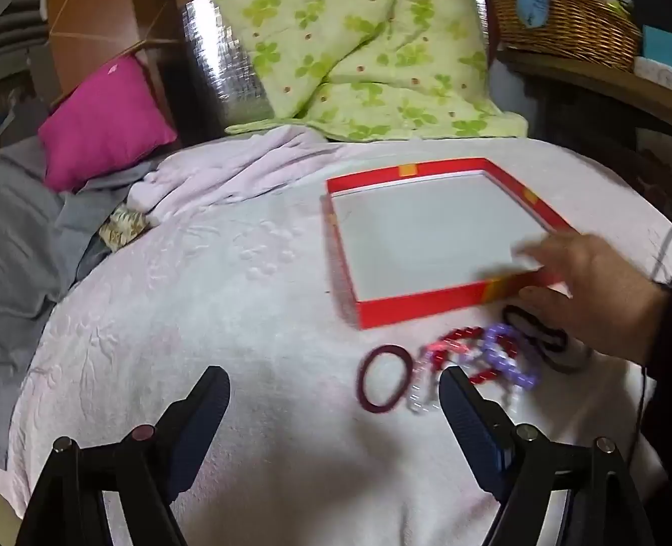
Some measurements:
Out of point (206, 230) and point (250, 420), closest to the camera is point (250, 420).
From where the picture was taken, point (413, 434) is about 183 millimeters away.
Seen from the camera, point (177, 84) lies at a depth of 786 millimeters.
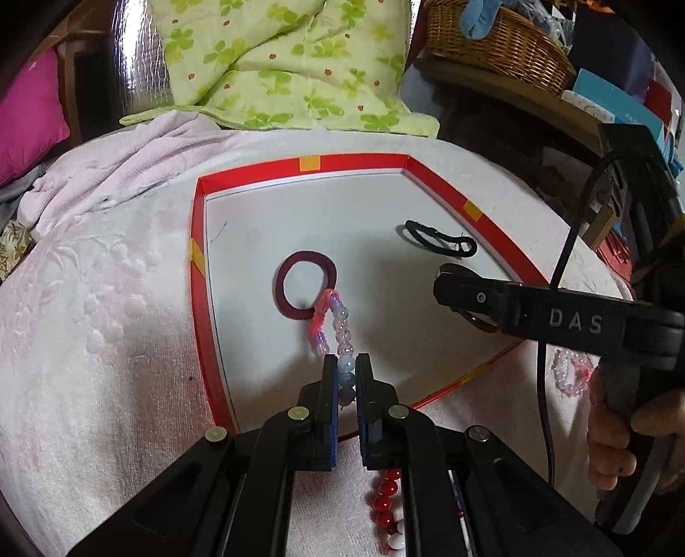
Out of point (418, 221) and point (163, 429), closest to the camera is point (163, 429).
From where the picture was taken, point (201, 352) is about 113 millimeters away.
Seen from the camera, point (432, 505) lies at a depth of 41 millimeters.
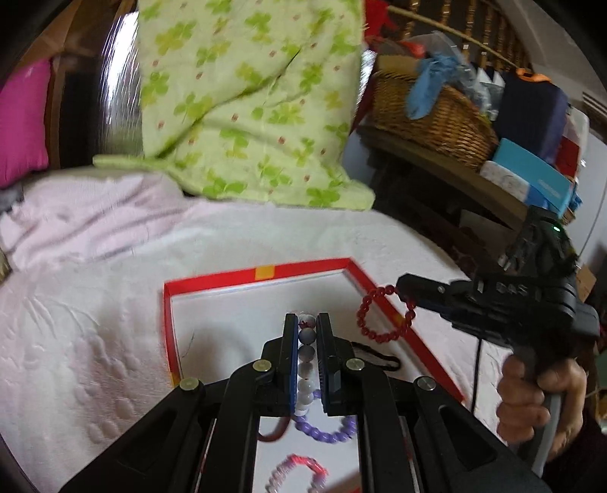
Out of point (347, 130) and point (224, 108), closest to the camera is point (224, 108).
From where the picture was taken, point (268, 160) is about 627 millimeters away.
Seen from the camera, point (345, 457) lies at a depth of 146 millimeters.
